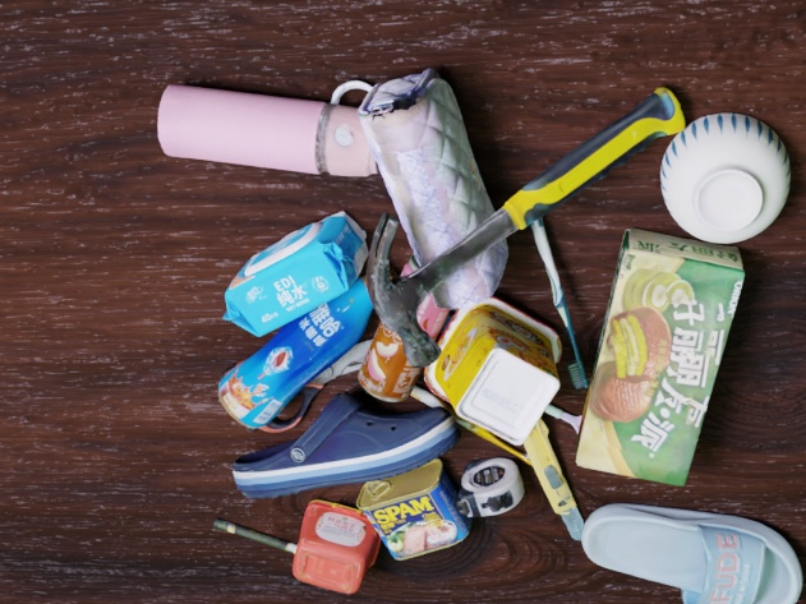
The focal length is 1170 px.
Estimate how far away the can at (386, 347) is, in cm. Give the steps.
Edge pixels: (415, 264), (362, 388)
Actual span ≈ 13.3 cm
Span in the image = √((415 - 362)² + (388 - 264)²) = 135 px
Depth = focal length · actual span / span in the image = 1170 · 13.3 / 135 = 115.3 cm
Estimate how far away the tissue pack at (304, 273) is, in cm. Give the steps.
Edge pixels: (224, 314), (365, 239)
Actual span ≈ 15.3 cm
Span in the image = √((365 - 224)² + (314 - 239)²) = 160 px
Depth = focal length · actual span / span in the image = 1170 · 15.3 / 160 = 111.9 cm
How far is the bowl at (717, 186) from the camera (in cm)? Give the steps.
Edge pixels: (725, 113), (725, 244)
Actual span ≈ 11.7 cm
Span in the image = 244 - 113 = 131 px
Depth = focal length · actual span / span in the image = 1170 · 11.7 / 131 = 104.5 cm
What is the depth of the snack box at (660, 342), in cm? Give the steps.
Edge pixels: (686, 238), (633, 478)
Actual span ≈ 23.8 cm
Span in the image = √((686 - 633)² + (478 - 238)²) = 246 px
Depth = focal length · actual span / span in the image = 1170 · 23.8 / 246 = 113.2 cm
